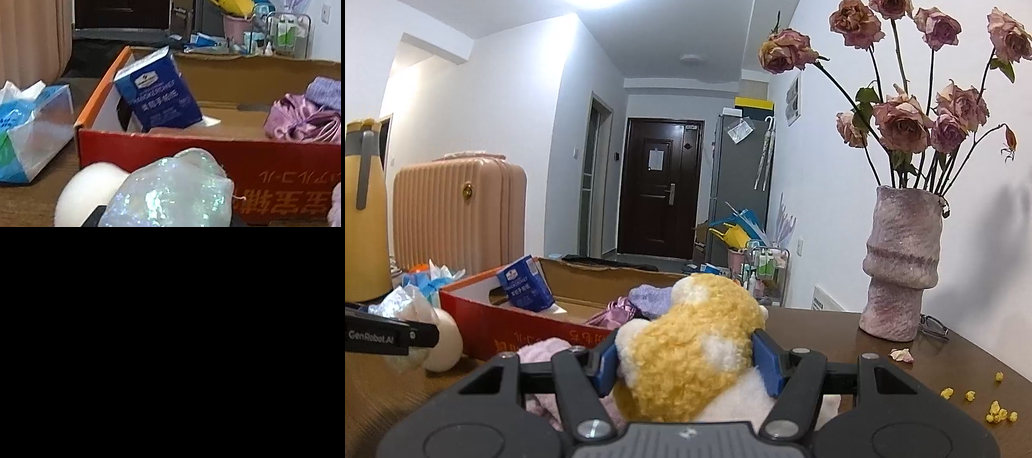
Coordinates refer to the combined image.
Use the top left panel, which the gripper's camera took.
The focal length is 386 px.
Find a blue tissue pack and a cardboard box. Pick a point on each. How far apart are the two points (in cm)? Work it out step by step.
Blue tissue pack: at (158, 96), depth: about 34.0 cm
Cardboard box: at (295, 183), depth: about 24.1 cm
Offset in the image plane: about 11.2 cm
Depth offset = 34.0 - 24.1 = 9.9 cm
Distance = sqrt(offset in the image plane^2 + depth offset^2) = sqrt(11.2^2 + 9.9^2) = 14.9 cm
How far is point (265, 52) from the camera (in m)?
2.032
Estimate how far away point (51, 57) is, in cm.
42.8
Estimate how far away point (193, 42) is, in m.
2.869
